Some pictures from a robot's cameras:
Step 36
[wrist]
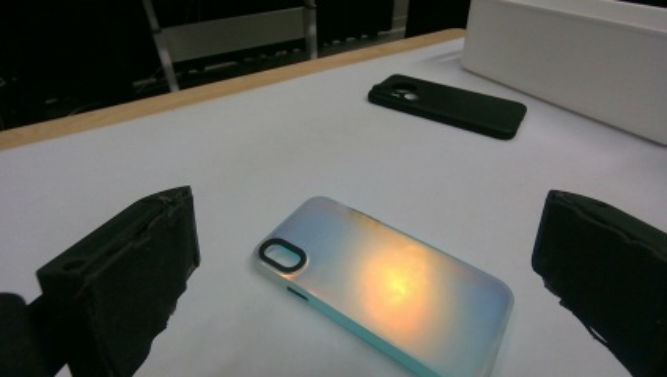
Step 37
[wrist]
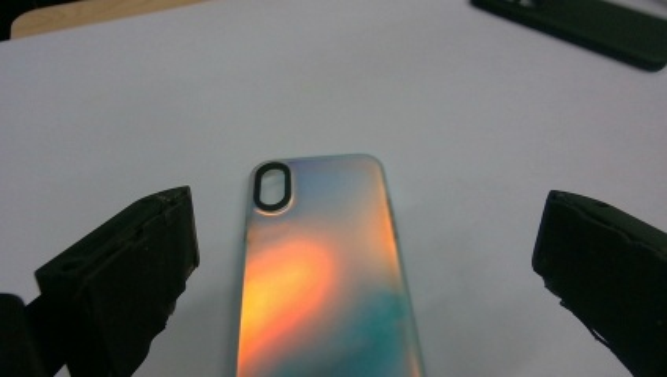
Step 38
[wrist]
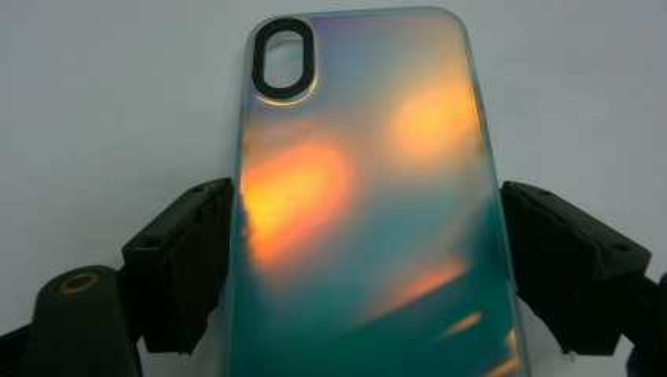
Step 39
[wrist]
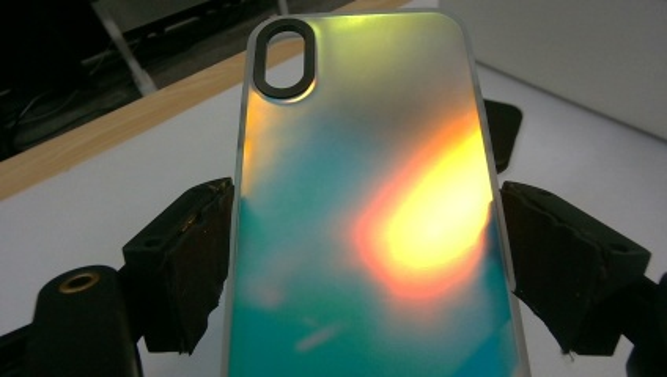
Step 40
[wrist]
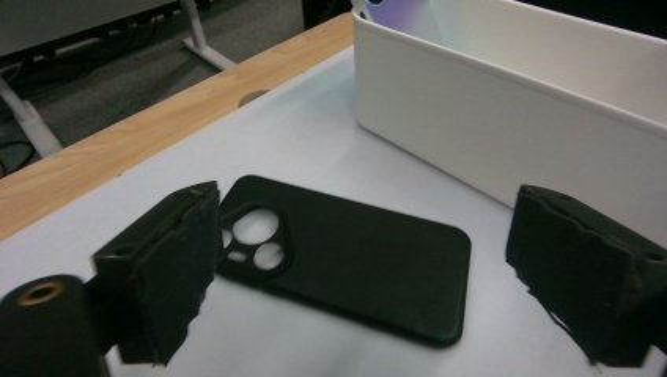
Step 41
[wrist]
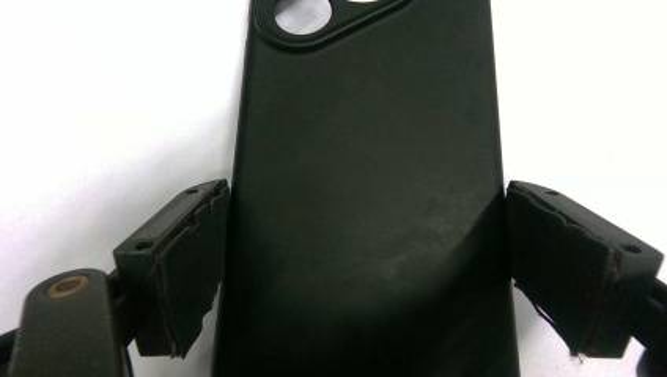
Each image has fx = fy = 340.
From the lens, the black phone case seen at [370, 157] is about 0.087 metres away.
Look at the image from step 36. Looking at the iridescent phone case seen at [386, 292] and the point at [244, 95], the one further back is the point at [244, 95].
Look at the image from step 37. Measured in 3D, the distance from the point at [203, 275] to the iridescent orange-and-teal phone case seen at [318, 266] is 0.054 metres.
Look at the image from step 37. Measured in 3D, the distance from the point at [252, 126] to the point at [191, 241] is 0.143 metres.
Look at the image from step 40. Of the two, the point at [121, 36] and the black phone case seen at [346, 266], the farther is the point at [121, 36].
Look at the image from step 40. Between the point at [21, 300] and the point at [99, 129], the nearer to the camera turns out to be the point at [21, 300].
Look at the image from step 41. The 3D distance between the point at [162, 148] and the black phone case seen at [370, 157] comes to 0.065 metres.
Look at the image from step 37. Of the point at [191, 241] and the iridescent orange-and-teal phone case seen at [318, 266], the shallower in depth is the point at [191, 241].
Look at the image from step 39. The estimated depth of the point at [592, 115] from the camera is 0.276 metres.
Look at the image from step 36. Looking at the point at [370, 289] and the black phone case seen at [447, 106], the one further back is the black phone case seen at [447, 106].
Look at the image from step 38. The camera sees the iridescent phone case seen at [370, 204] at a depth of 0.084 metres.
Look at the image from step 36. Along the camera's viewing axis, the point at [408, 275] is 0.201 metres out.
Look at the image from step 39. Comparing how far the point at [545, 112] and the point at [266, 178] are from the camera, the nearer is the point at [266, 178].
